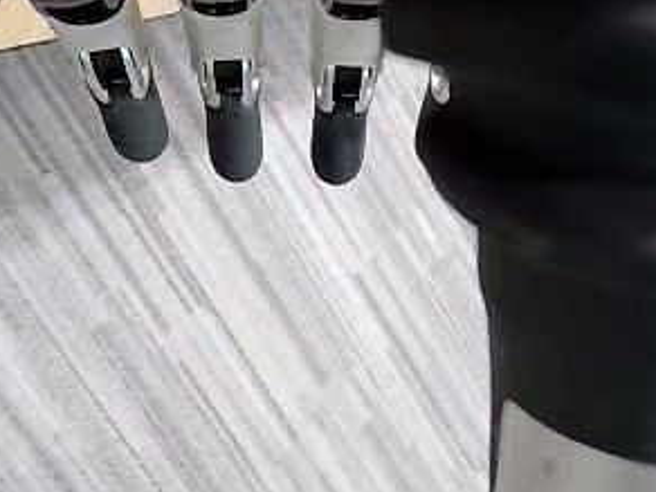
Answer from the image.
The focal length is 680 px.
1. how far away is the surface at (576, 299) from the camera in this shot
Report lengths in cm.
6.4 centimetres
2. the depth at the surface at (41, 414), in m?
0.661 metres
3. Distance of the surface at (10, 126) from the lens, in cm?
76.4 centimetres
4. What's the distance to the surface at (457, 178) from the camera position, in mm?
69 millimetres
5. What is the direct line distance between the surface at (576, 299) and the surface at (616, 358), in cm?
0.7 centimetres
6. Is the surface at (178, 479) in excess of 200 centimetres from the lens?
no
